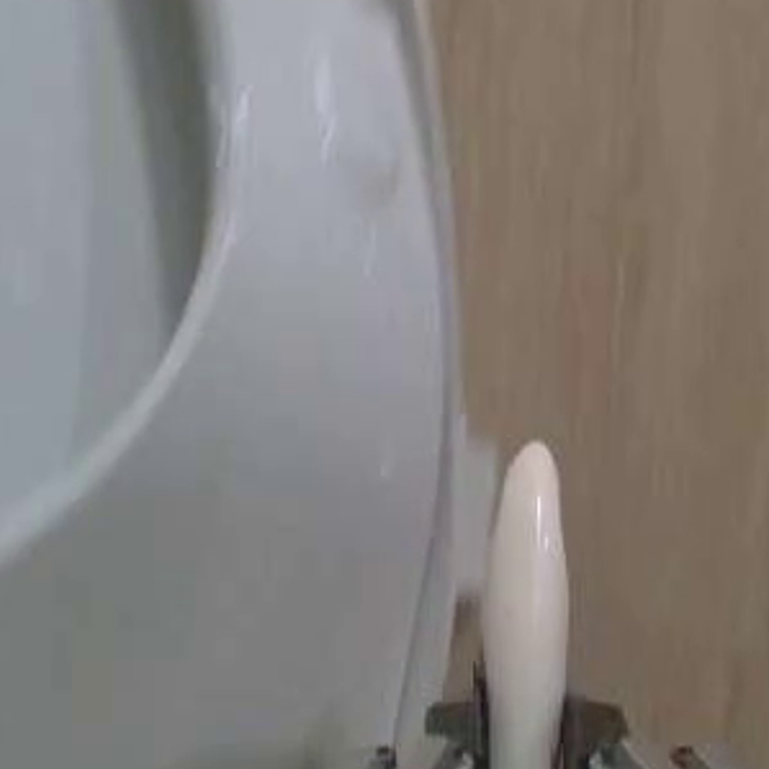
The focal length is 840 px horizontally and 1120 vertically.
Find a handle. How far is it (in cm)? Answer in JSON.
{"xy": [531, 582], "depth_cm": 20.7}
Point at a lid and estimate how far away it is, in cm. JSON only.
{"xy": [47, 356], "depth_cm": 24.8}
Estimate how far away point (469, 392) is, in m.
0.69
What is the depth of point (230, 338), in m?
0.23
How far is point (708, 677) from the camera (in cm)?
52.3
